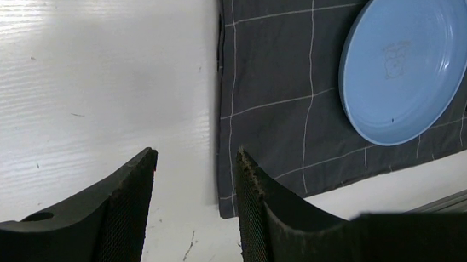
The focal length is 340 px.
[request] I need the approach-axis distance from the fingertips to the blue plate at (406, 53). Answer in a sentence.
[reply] Along the gripper's pointing direction, the blue plate at (406, 53) lies ahead of the fingertips by 9.1in.
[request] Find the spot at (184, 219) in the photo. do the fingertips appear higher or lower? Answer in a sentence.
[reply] In the photo, the fingertips appear higher than the spot at (184, 219).
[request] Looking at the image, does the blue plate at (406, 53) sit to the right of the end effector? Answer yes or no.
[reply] yes
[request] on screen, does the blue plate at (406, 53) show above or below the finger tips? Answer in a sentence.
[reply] The blue plate at (406, 53) appears above the finger tips in the photo.
